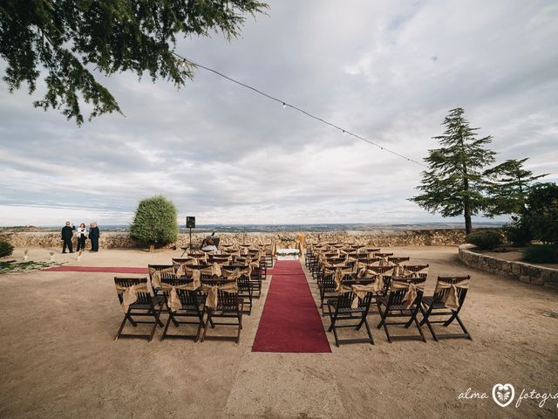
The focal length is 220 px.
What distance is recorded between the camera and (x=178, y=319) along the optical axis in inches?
169

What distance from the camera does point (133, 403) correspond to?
2.22 metres

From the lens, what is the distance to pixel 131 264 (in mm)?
9484

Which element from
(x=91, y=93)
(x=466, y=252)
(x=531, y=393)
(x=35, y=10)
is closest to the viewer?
(x=531, y=393)

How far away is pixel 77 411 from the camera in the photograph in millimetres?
2115

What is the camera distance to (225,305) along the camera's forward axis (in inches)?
150

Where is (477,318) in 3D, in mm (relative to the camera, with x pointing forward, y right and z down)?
(4180, 3753, 2054)

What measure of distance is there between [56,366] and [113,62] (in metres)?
5.26

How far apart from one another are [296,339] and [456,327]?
9.26 feet

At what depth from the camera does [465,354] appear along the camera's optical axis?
306cm

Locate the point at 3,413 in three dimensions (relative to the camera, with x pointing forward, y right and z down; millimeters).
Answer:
(2096, -2609, 1931)

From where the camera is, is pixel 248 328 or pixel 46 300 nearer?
pixel 248 328

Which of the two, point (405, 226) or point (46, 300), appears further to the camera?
point (405, 226)

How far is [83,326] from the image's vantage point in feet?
12.8

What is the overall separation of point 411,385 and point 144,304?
3986 millimetres

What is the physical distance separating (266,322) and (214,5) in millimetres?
6198

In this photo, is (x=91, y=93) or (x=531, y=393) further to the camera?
(x=91, y=93)

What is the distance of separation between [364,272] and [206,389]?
11.7 feet

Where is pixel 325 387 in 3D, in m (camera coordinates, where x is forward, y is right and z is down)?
(2.45, 0.52, 1.96)

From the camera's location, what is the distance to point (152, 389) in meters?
2.40

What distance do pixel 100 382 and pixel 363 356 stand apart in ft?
10.6

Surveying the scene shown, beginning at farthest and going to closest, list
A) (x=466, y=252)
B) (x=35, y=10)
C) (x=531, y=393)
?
1. (x=466, y=252)
2. (x=35, y=10)
3. (x=531, y=393)

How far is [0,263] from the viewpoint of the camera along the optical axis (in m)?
8.76
